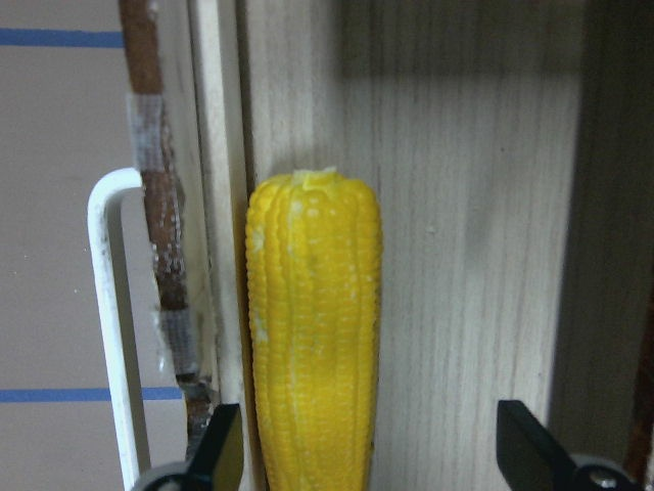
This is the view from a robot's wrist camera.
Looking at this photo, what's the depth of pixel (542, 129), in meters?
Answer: 0.201
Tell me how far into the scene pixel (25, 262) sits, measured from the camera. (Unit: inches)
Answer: 12.5
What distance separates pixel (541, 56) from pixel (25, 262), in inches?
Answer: 12.9
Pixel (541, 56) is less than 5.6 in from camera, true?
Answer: no
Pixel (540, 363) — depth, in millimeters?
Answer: 225
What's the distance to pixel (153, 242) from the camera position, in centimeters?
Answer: 13.3
